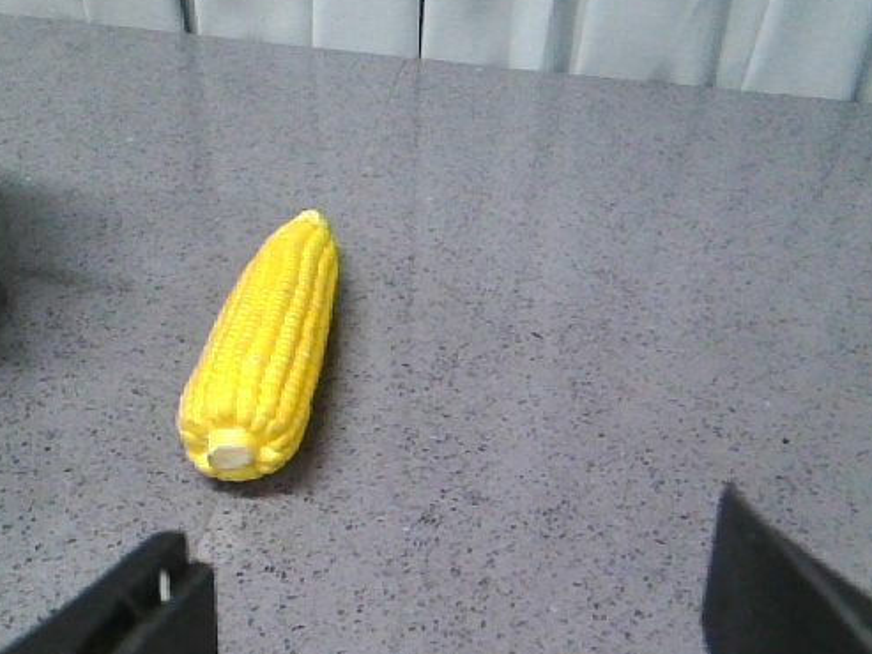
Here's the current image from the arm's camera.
The side offset from the fingertips to the corn works out to 76 millimeters to the left.
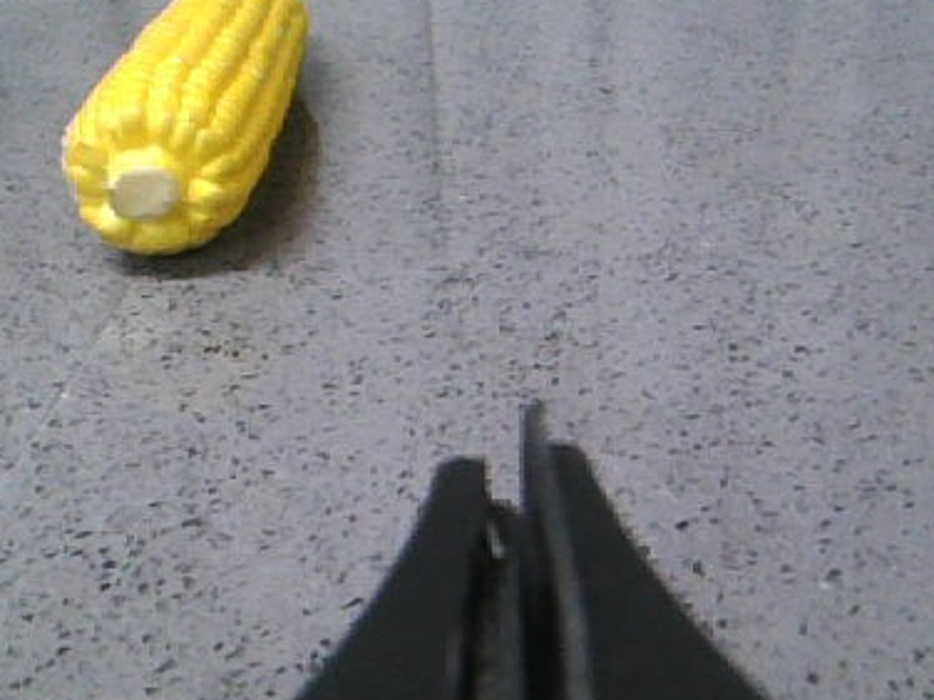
The side offset from the fingertips to the corn works out to 84 millimeters to the left.
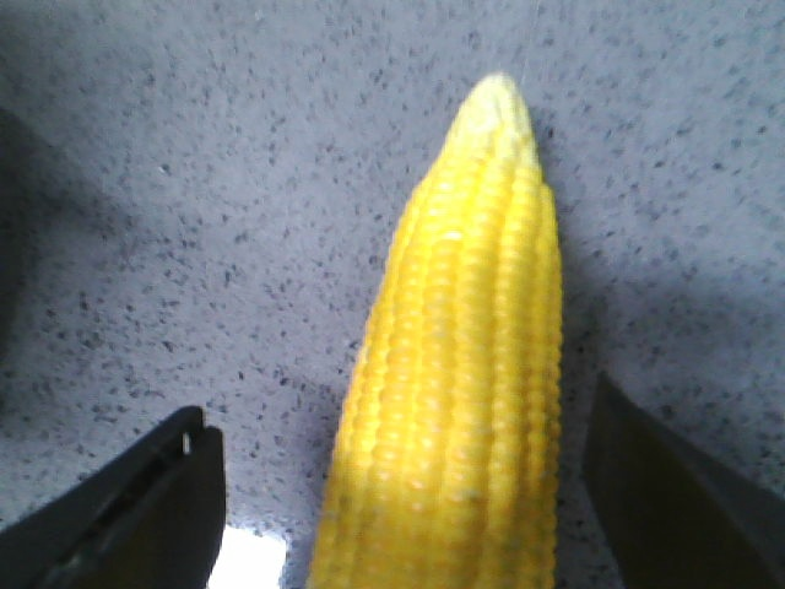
The side offset from the fingertips to the corn works out to 7 millimeters to the right.
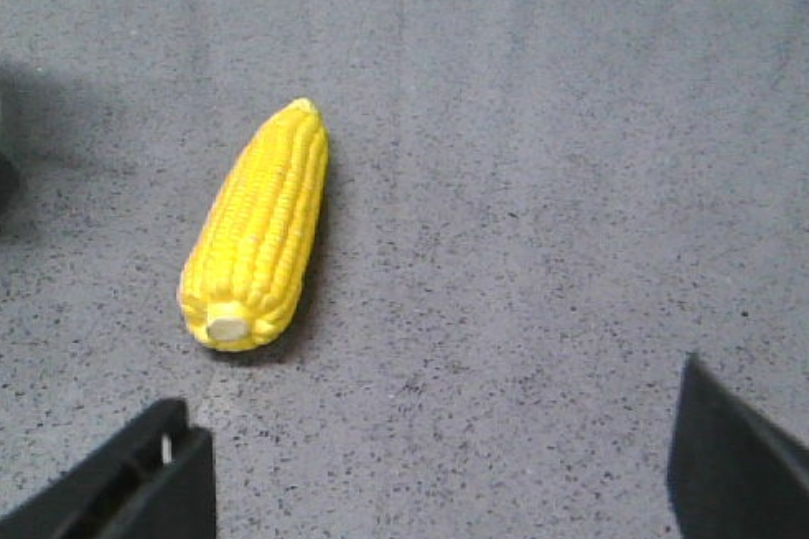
The side offset from the fingertips to the corn works out to 77 millimeters to the left.
